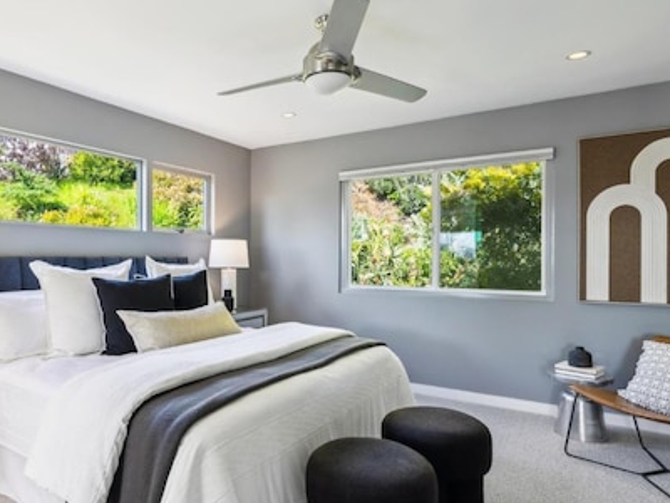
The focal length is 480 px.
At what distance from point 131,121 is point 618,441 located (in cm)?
455

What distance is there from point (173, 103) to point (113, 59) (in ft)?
2.90

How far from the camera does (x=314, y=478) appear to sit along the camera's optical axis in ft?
6.00

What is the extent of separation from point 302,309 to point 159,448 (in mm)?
3697

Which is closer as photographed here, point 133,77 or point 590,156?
point 133,77

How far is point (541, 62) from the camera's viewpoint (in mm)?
3501

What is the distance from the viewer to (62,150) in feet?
11.6

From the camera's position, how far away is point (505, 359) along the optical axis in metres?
4.40

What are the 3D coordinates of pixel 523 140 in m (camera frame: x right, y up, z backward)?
(1.54, 0.92, -4.40)

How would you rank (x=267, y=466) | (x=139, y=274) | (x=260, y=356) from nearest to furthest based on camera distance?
(x=267, y=466) < (x=260, y=356) < (x=139, y=274)

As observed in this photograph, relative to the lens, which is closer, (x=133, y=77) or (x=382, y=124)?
(x=133, y=77)

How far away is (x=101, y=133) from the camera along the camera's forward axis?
12.5ft

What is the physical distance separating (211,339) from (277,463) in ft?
4.07

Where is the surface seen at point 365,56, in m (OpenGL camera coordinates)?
(0.17, 1.25, -3.23)

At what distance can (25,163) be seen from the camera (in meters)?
3.28

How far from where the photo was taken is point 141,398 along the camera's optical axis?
1.81 meters

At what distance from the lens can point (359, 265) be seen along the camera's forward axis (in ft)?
16.8

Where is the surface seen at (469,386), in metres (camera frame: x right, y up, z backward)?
(1.18, -1.23, -4.54)

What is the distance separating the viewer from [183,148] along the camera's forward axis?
466cm

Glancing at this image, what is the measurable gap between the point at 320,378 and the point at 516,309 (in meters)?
2.54

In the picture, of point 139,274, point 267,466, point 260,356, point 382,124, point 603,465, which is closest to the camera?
point 267,466

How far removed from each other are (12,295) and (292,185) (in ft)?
10.5
